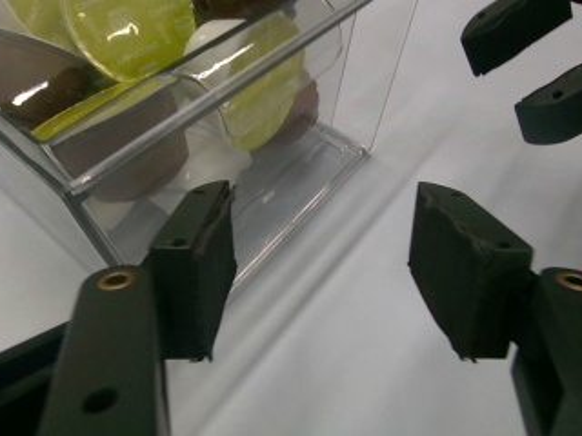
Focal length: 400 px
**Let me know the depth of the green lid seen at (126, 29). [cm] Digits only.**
16.3

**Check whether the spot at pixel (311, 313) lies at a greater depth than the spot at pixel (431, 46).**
No

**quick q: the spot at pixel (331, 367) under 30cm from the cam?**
Yes

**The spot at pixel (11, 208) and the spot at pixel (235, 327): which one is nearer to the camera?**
spot at pixel (235, 327)

